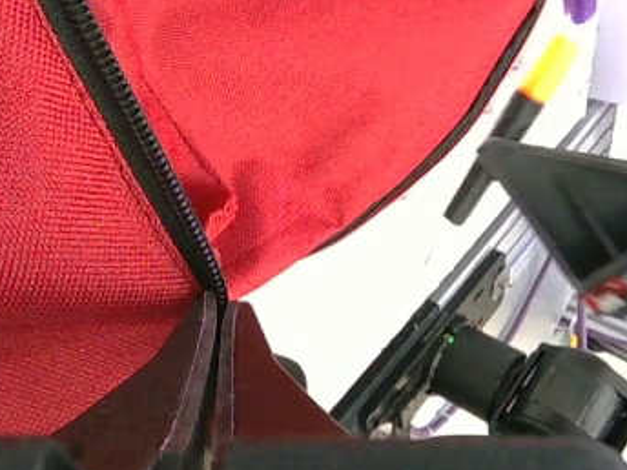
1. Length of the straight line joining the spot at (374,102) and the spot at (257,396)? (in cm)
That's roughly 15.7cm.
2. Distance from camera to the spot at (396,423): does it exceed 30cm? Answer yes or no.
yes
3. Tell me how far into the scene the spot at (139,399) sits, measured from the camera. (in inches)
Its depth is about 3.6in.
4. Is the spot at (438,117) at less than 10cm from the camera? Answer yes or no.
no
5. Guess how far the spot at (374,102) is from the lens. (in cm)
Somewhere near 23.3cm.
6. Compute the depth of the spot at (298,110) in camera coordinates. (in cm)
Around 21.9cm.
